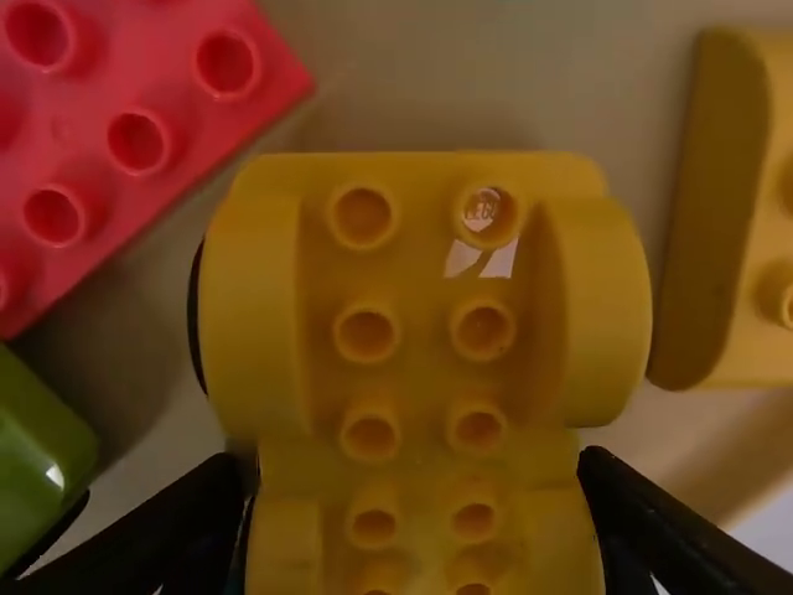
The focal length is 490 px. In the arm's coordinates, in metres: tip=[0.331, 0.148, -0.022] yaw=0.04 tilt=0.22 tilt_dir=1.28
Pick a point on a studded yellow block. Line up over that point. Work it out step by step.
Studded yellow block: at (421, 322)
Where the gripper would land: (409, 477)
Offset right in the picture ≈ 0.000 m
Offset up in the picture ≈ 0.038 m
Picture right, in the arm's axes = (cos(yaw), sin(yaw)) = (cos(0.04), sin(0.04)) = (0.999, 0.040)
Picture up, in the arm's axes = (-sin(yaw), cos(yaw)) = (-0.040, 0.999)
Move = offset right · picture right + offset up · picture up = 0.000 · (0.999, 0.040) + 0.038 · (-0.040, 0.999) = (-0.002, 0.038) m
New position = tip + move = (0.331, 0.148) + (-0.002, 0.038) = (0.329, 0.186) m
Distance to move = √((-0.002)² + 0.038²) = 0.038 m
Lined up before the move (within 0.02 m)? 0.038 ≥ 0.02, so no
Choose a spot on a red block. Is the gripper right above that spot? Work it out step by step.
Red block: at (155, 118)
Where the gripper would land: (409, 477)
Offset right in the picture ≈ -0.034 m
Offset up in the picture ≈ 0.065 m
Picture right, in the arm's axes = (cos(yaw), sin(yaw)) = (cos(0.04), sin(0.04)) = (0.999, 0.040)
Picture up, in the arm's axes = (-sin(yaw), cos(yaw)) = (-0.040, 0.999)
Move = offset right · picture right + offset up · picture up = -0.034 · (0.999, 0.040) + 0.065 · (-0.040, 0.999) = (-0.037, 0.064) m
New position = tip + move = (0.331, 0.148) + (-0.037, 0.064) = (0.294, 0.212) m
Distance to move = √((-0.037)² + 0.064²) = 0.074 m
Lined up (within 0.02 m)? 0.074 ≥ 0.02, so no
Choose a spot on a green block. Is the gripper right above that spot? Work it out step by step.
Green block: at (31, 458)
Where the gripper would land: (409, 477)
Offset right in the picture ≈ -0.056 m
Offset up in the picture ≈ 0.018 m
Picture right, in the arm's axes = (cos(yaw), sin(yaw)) = (cos(0.04), sin(0.04)) = (0.999, 0.040)
Picture up, in the arm's axes = (-sin(yaw), cos(yaw)) = (-0.040, 0.999)
Move = offset right · picture right + offset up · picture up = -0.056 · (0.999, 0.040) + 0.018 · (-0.040, 0.999) = (-0.057, 0.016) m
New position = tip + move = (0.331, 0.148) + (-0.057, 0.016) = (0.274, 0.164) m
Distance to move = √((-0.057)² + 0.016²) = 0.059 m
Lined up (within 0.02 m)? 0.059 ≥ 0.02, so no
